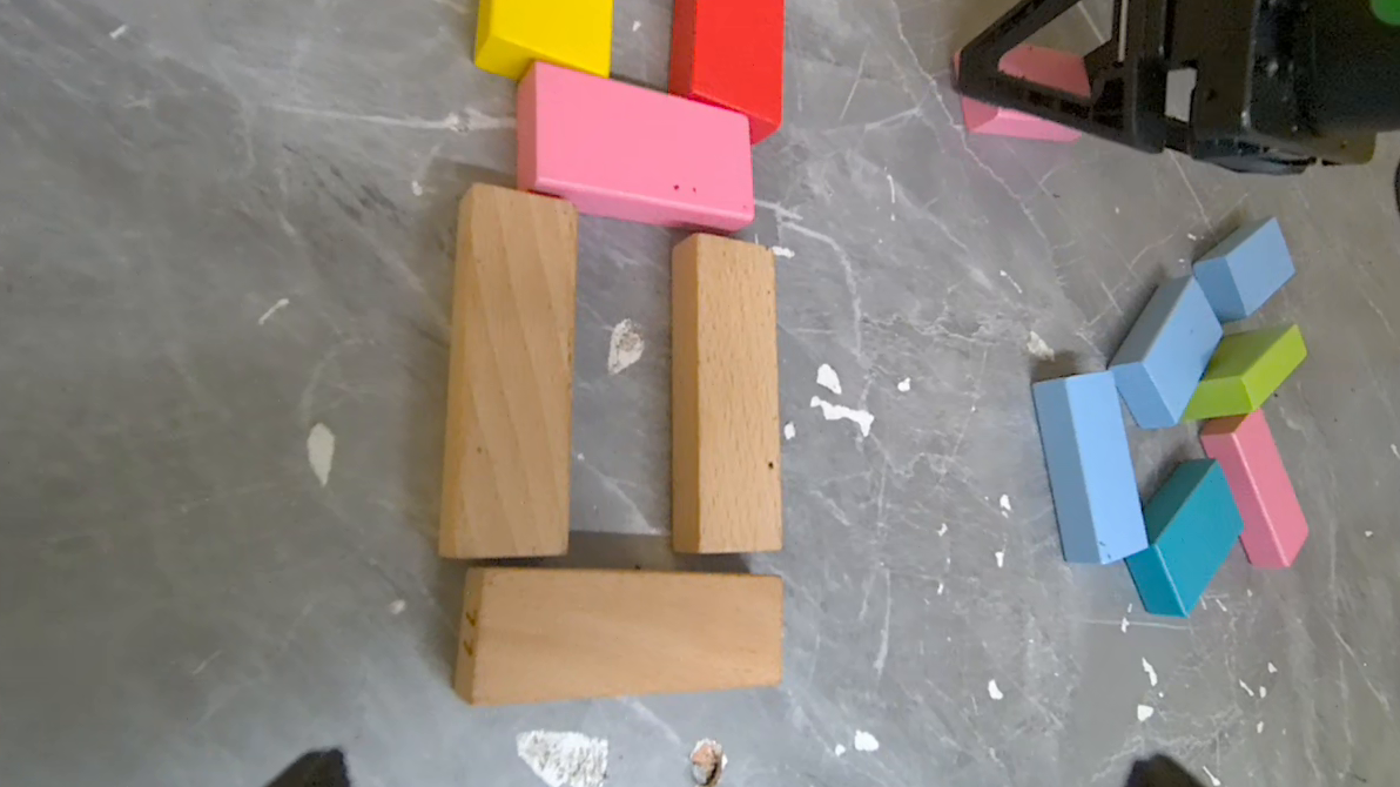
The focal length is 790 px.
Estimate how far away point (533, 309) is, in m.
0.173
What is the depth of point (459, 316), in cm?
17.0
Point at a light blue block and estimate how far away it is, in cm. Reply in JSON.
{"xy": [1079, 411], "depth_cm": 27.0}
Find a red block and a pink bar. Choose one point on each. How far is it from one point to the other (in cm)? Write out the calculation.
Red block: pixel (727, 39), depth ≈ 21.5 cm
Pink bar: pixel (648, 156), depth ≈ 19.4 cm
Offset across the image ≈ 4.0 cm
Depth offset = 21.5 − 19.4 = 2.1 cm
Distance = √(offset across the image² + depth offset²) = √(4.0² + 2.1²) = 4.5 cm
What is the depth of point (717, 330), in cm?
19.7
